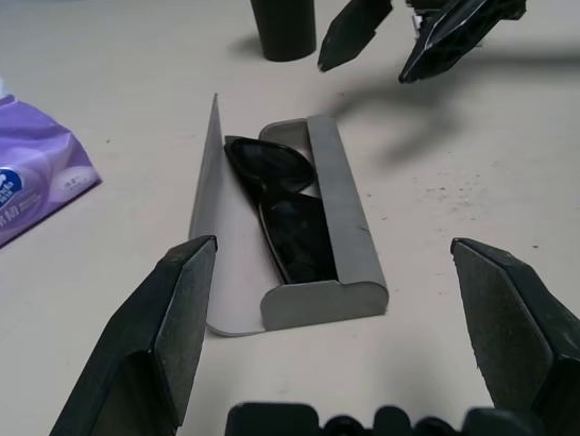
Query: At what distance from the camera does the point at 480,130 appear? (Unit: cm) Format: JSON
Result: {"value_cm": 28.4}
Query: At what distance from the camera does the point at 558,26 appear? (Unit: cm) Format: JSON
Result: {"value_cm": 39.6}
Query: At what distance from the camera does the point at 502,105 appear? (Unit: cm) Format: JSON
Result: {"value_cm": 30.4}
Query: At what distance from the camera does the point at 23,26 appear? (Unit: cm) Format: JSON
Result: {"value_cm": 80.5}
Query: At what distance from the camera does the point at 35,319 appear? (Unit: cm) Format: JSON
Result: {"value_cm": 22.2}
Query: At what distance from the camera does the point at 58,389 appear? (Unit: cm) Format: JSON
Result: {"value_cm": 18.8}
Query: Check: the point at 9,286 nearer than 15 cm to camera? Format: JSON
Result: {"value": false}
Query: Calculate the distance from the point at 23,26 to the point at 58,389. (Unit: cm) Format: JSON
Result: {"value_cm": 87.3}
